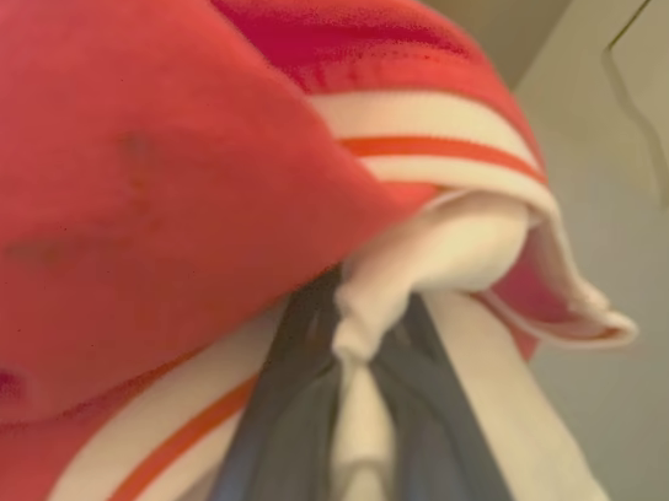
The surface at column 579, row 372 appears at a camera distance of 318 millimetres.
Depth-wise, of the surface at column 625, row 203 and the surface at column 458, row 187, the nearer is the surface at column 458, row 187.
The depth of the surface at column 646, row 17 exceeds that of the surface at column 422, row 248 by 728 millimetres.
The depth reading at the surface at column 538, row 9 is 766 millimetres.
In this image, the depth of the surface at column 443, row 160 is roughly 88 millimetres.
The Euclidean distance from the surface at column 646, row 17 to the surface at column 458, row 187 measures 900 millimetres.
